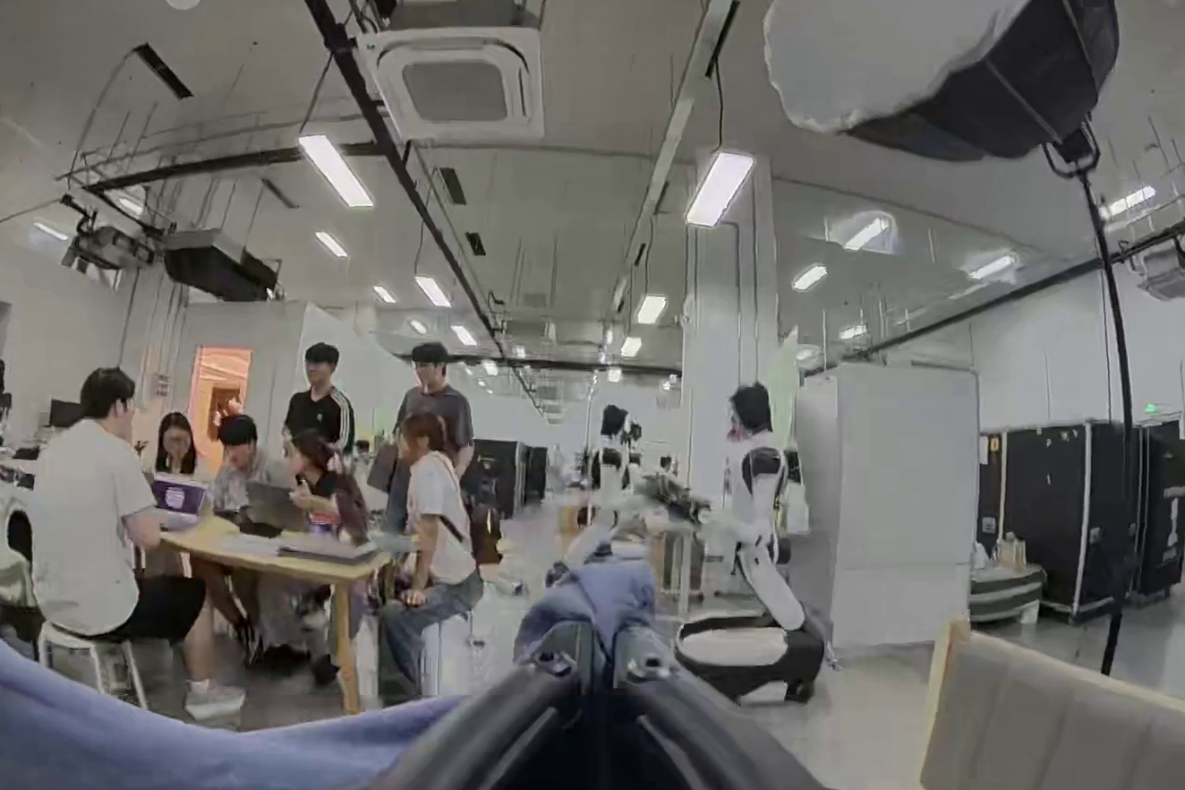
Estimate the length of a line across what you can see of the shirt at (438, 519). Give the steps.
Actual size ≈ 55.1 cm
Edge pixels: (424, 457), (453, 584)
Apparent size = √((453 − 424)² + (584 − 457)²) = 130 px
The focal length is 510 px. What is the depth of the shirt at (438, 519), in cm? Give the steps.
Depth = focal length × actual size / apparent size = 510 × 55.1 / 130 = 216.2 cm
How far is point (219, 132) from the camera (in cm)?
463.4
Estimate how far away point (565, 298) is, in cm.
866.6
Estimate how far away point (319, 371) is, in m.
2.622
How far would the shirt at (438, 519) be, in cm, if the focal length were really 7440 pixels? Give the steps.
Depth = focal length × actual size / apparent size = 7440 × 55.1 / 130 = 3153.4 cm
